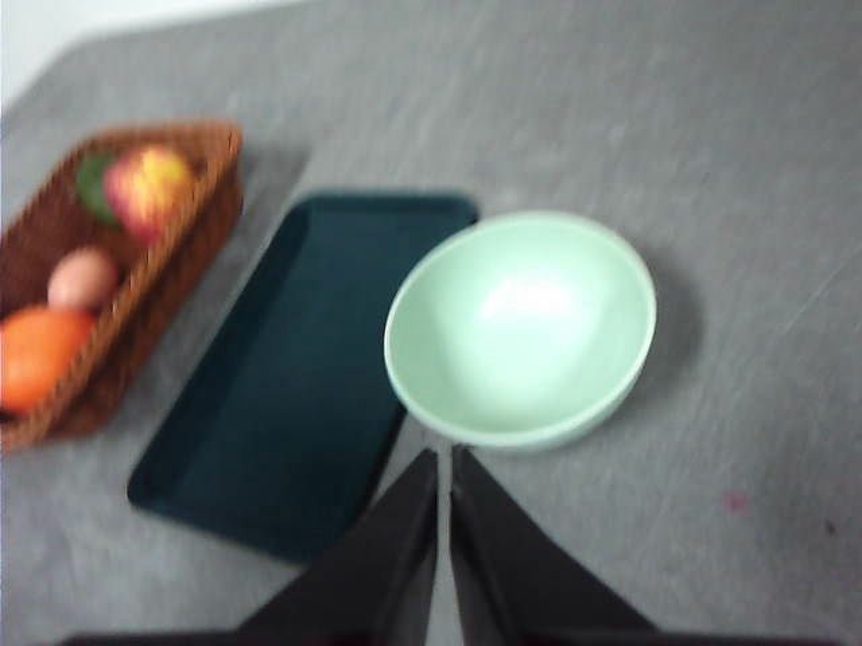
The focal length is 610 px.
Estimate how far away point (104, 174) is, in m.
0.500
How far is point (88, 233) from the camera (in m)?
0.549
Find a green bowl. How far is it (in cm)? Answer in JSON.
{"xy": [521, 329], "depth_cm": 36.9}
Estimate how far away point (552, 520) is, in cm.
29.8
